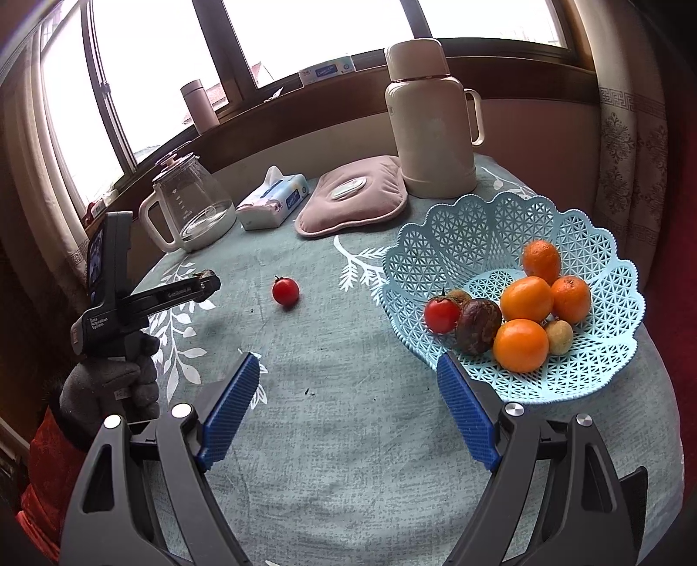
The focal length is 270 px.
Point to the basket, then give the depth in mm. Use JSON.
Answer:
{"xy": [479, 227], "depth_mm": 246}

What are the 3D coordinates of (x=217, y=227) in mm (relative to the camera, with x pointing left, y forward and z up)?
(270, 508, 121)

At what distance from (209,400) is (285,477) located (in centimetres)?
11.8

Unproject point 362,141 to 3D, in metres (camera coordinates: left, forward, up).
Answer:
(-0.040, 0.566, 0.340)

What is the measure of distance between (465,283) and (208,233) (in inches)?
19.31

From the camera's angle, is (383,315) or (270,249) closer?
(383,315)

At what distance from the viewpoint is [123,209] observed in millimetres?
673

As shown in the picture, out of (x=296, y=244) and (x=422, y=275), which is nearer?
(x=422, y=275)

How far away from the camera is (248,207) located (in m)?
0.45

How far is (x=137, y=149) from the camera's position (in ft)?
2.29

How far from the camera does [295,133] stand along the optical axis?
559mm

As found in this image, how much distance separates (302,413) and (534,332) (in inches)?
7.01

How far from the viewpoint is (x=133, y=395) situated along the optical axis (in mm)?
165

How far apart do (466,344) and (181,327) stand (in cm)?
34.9

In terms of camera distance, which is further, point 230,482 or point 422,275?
point 422,275

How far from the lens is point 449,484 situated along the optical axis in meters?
0.12

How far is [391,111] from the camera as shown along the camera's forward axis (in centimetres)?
32.3

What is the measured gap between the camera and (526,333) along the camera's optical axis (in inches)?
5.66
